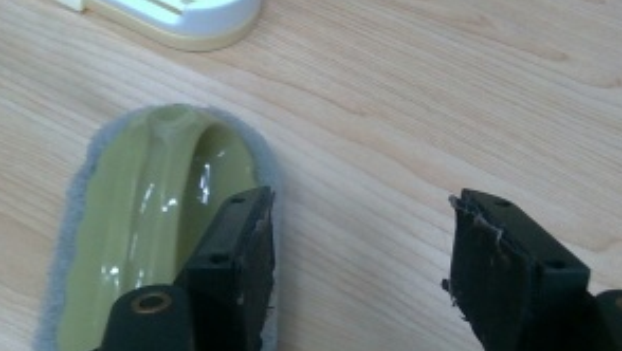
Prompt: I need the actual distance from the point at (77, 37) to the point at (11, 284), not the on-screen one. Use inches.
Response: approximately 4.7 in

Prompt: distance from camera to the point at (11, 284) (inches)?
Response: approximately 6.8 in

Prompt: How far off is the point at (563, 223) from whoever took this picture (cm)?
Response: approximately 21.3 cm

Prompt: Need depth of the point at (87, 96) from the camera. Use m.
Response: approximately 0.212 m

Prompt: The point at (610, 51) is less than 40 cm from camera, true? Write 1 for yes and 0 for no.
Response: 1

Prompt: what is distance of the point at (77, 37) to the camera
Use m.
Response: approximately 0.226 m

